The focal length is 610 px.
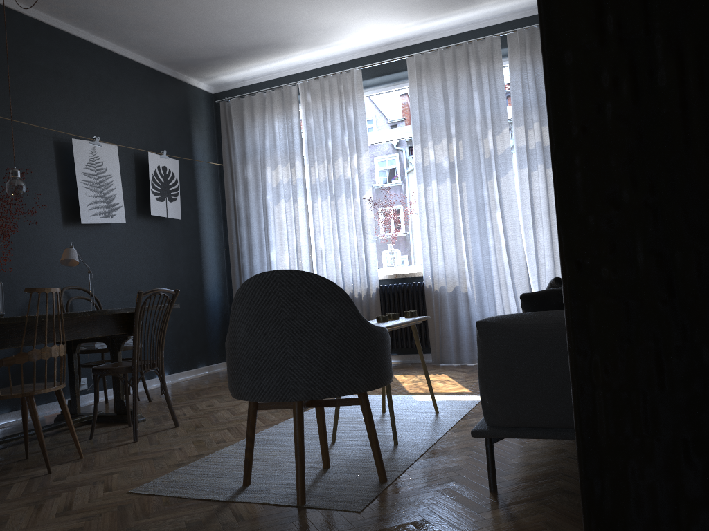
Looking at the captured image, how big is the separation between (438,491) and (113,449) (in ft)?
6.06

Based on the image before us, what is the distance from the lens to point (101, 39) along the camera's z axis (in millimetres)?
5163

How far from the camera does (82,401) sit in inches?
184

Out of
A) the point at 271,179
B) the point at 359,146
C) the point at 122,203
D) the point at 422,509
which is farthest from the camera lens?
the point at 271,179

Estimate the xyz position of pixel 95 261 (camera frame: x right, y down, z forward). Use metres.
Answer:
(-2.09, -0.12, 4.95)

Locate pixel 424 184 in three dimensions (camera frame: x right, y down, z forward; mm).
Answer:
(621, -806, 5428)

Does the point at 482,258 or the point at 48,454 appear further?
the point at 482,258

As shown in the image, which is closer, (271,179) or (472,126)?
(472,126)

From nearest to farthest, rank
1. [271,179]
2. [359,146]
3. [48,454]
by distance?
[48,454]
[359,146]
[271,179]

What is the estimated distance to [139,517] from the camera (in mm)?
2109

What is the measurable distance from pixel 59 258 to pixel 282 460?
9.47 ft

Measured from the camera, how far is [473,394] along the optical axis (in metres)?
3.89

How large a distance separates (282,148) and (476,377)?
299 centimetres

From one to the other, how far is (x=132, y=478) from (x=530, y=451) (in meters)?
1.67

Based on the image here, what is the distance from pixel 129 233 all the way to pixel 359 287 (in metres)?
2.09

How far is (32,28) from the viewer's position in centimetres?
459

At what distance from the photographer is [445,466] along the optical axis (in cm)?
242

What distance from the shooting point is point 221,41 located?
5401mm

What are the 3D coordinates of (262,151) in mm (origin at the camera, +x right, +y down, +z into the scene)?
(-925, -1237, 6141)

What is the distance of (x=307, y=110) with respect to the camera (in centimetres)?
590

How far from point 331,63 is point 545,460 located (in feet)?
15.3

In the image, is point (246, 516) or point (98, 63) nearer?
point (246, 516)

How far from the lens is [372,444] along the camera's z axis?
228 centimetres
